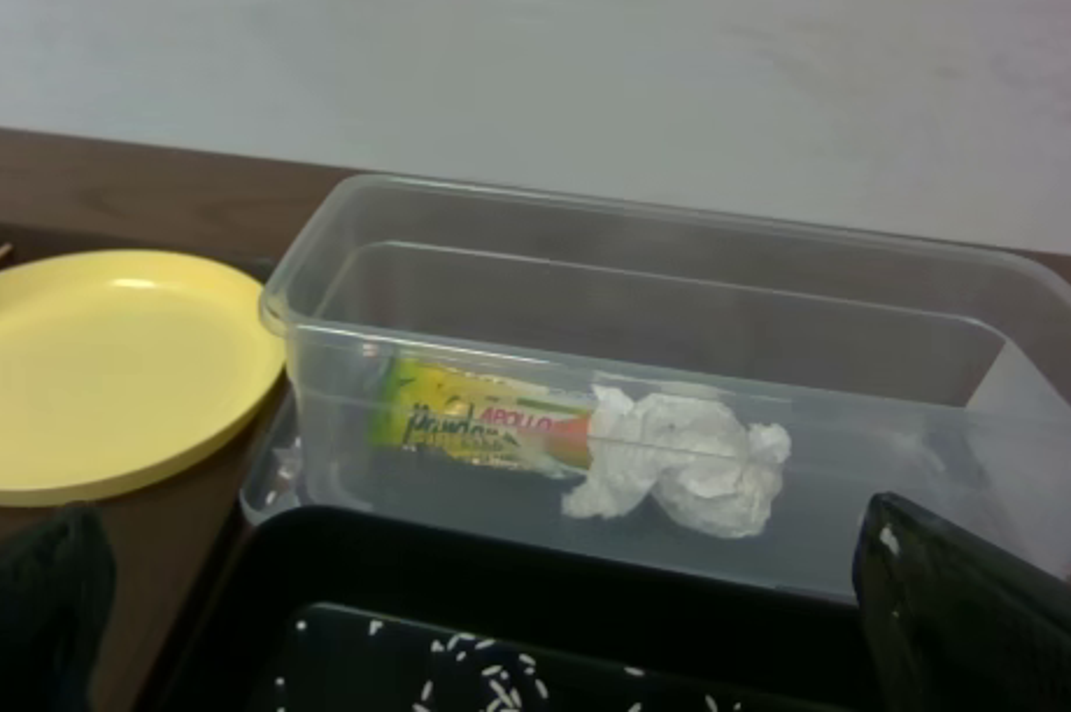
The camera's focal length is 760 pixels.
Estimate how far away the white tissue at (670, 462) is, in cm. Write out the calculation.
True size ≈ 6.5 cm
Edge pixels: (592, 452), (781, 477)
Size in the image = √((781 − 592)² + (477 − 452)²) = 191 px
Depth = focal length × true size / size in the image = 760 × 6.5 / 191 = 25.9 cm
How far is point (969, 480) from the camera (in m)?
0.25
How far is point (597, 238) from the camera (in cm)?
35.2
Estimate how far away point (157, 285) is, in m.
0.42
